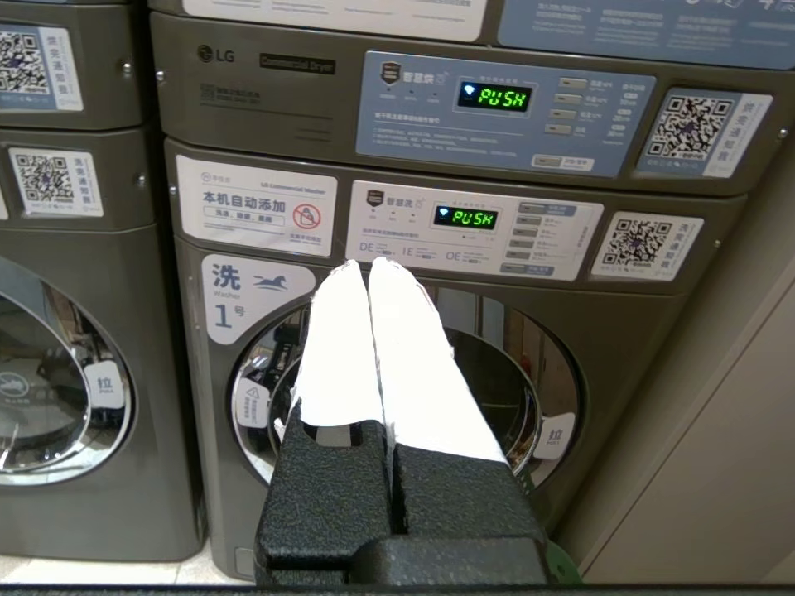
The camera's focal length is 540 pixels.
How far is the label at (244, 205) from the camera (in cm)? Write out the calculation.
Actual size ≈ 19.0 cm
Opposite edges: (178, 196), (333, 218)
Size in the image = sqrt((333 - 178)^2 + (218 - 196)^2) = 157 px
Depth = focal length * actual size / size in the image = 540 * 19.0 / 157 = 65.4 cm
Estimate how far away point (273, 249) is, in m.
0.673
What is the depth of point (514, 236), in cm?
62.8
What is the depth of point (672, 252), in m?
0.640
